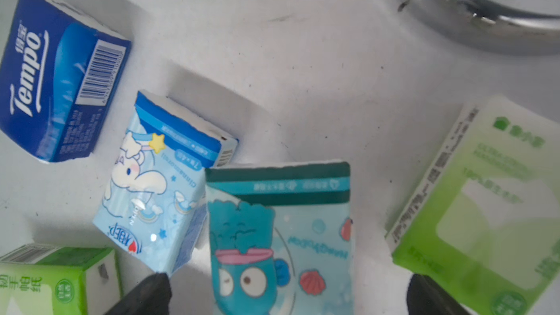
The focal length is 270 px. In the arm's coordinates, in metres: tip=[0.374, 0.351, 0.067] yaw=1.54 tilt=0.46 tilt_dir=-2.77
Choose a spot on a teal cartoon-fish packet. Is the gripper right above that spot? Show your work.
Teal cartoon-fish packet: at (280, 250)
Where the gripper would land: (290, 290)
Gap right in the image ≈ -0.002 m
Gap up in the image ≈ 0.015 m
Image right, in the arm's axes = (cos(yaw), sin(yaw)) = (cos(1.54), sin(1.54)) = (0.031, 1.000)
Image up, in the arm's axes = (-sin(yaw), cos(yaw)) = (-1.000, 0.031)
Move = gap right * image right + gap up * image up = -0.002 * (0.031, 1.000) + 0.015 * (-1.000, 0.031) = (-0.015, -0.002) m
New position = tip + move = (0.374, 0.351) + (-0.015, -0.002) = (0.359, 0.349) m
Length of the move = sqrt((-0.015)^2 + (-0.002)^2) = 0.015 m
Lined up (within 0.02 m)? 0.015 < 0.02, so yes
